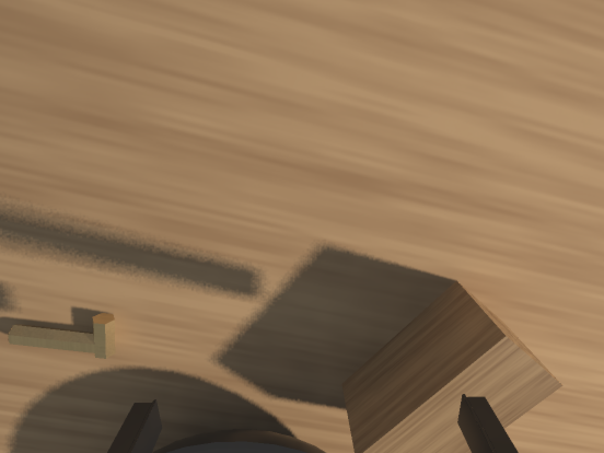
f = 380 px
Am I, at my fingertips, closer than 9 cm to the block? Answer: yes
How far forward must the end effector still travel before its fingertips come level with the hex key, in cm? Round it. Answer: Roughly 3 cm ahead of the tips.
The hex key: left or right of the hand? Answer: The answer is left.
Q: in the tool frame, how should the end effector translate to align with the point at (140,245), in cm? Round it. Answer: 6 cm left and 4 cm up, then it's aligned.
